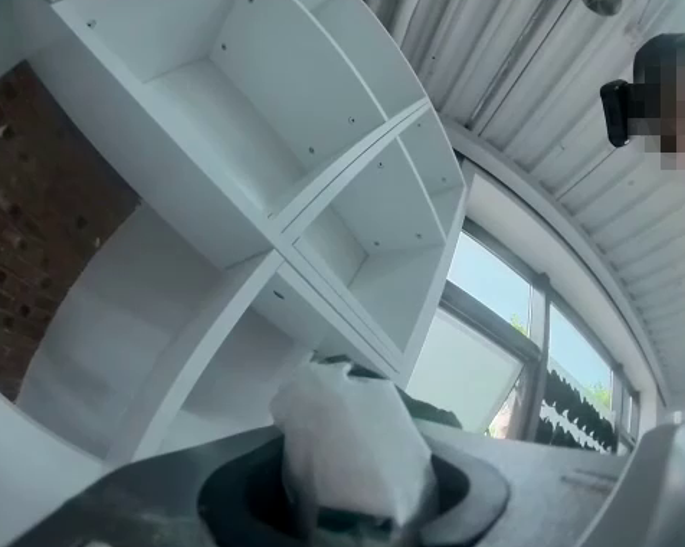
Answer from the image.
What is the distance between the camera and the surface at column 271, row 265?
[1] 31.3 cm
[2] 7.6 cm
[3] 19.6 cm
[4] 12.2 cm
[3] 19.6 cm
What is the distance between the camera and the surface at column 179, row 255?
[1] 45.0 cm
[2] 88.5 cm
[1] 45.0 cm
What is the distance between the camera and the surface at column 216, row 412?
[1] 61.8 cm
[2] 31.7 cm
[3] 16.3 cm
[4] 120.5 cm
[2] 31.7 cm
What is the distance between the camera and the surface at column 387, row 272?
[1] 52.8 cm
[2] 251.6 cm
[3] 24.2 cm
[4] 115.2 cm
[1] 52.8 cm
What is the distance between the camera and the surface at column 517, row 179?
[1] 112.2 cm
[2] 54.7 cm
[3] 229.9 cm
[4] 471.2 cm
[1] 112.2 cm
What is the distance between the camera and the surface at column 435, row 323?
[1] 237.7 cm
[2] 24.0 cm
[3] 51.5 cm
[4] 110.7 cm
[4] 110.7 cm
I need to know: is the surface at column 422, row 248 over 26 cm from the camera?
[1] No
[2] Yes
[2] Yes
